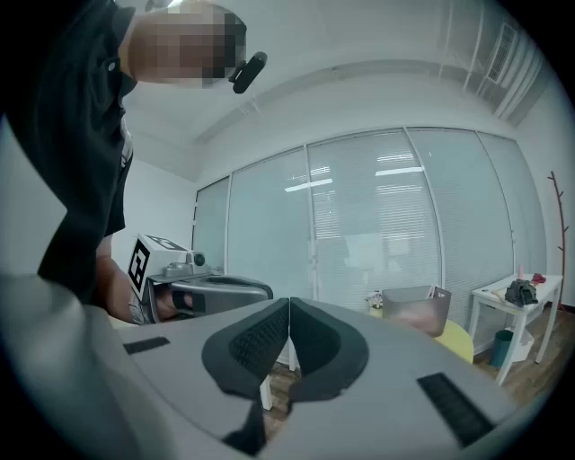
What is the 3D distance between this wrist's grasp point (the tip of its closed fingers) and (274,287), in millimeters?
1252

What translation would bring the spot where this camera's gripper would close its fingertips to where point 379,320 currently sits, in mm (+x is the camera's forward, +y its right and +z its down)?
(-42, 62, 2)

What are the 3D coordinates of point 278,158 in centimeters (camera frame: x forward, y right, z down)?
(146.7, -12.3, -83.4)

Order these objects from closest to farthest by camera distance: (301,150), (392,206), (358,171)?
(392,206), (358,171), (301,150)

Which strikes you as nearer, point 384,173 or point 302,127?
point 384,173

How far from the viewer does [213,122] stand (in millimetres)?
1773

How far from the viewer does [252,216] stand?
4.872 feet

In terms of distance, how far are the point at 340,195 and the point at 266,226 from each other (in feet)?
2.544

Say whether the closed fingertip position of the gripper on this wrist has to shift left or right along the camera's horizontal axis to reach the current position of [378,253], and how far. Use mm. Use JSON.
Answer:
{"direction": "right", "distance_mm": 707}

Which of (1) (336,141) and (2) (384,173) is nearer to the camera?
(2) (384,173)

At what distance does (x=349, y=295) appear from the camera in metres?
0.984

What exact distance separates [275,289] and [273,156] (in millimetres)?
1469

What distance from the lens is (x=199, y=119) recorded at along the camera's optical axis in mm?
1683

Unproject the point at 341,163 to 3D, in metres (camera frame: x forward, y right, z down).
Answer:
(1.160, 0.501, -0.637)

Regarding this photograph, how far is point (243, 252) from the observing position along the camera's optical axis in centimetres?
146.6

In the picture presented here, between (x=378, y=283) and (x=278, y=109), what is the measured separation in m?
2.453

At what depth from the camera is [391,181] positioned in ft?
3.127

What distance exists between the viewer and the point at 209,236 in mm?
1784

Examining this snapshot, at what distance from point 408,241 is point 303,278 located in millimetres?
917

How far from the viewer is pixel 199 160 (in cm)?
222.0

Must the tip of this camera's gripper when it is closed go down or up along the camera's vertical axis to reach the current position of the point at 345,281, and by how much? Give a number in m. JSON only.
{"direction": "down", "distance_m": 0.362}

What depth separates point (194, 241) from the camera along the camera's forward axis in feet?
6.456

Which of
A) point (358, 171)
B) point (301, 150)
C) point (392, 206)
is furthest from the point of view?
point (301, 150)

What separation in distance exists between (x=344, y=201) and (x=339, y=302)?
849 millimetres

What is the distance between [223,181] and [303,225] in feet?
4.690

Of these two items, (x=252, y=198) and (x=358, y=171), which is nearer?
(x=358, y=171)

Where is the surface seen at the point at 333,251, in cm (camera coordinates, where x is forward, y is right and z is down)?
(109.2, 37.4, 17.2)
